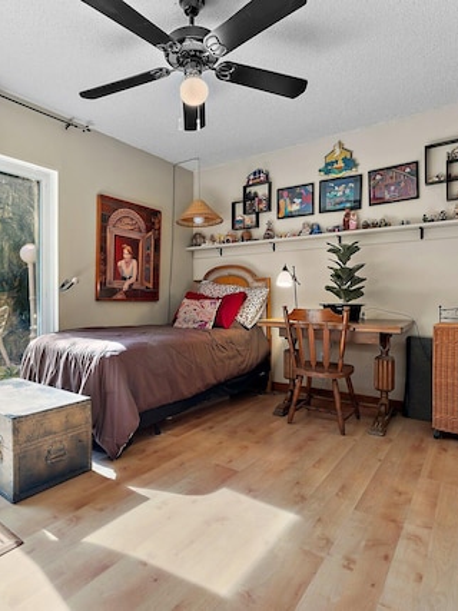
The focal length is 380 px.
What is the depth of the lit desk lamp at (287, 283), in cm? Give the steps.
Endpoints: (294, 269), (293, 306)
True size ≈ 32.8 cm
Apparent size = sqrt((294 - 293)^2 + (306 - 269)^2) = 37 px
Depth = focal length * true size / apparent size = 380 * 32.8 / 37 = 336.9 cm
